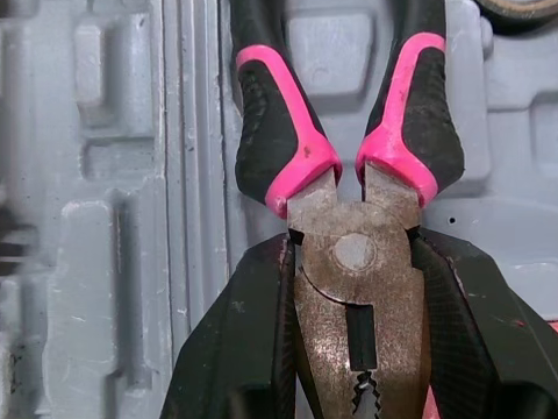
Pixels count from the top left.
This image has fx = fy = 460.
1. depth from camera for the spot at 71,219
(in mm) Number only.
132
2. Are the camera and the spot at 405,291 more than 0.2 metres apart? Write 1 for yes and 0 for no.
0
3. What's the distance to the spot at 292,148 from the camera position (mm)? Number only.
93
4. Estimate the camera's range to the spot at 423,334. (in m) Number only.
0.080
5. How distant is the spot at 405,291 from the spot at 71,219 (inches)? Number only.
3.8
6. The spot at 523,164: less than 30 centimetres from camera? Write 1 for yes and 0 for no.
1
